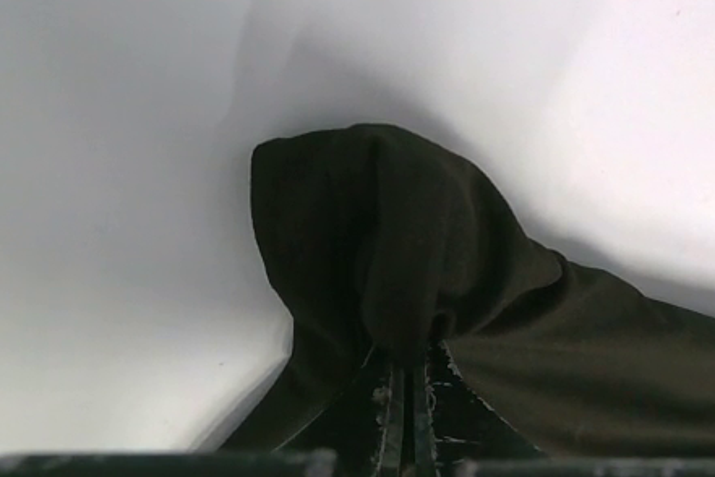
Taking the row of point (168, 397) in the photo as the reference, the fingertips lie above it.
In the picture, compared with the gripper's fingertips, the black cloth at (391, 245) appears higher.
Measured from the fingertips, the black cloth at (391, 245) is 1.3 in away.
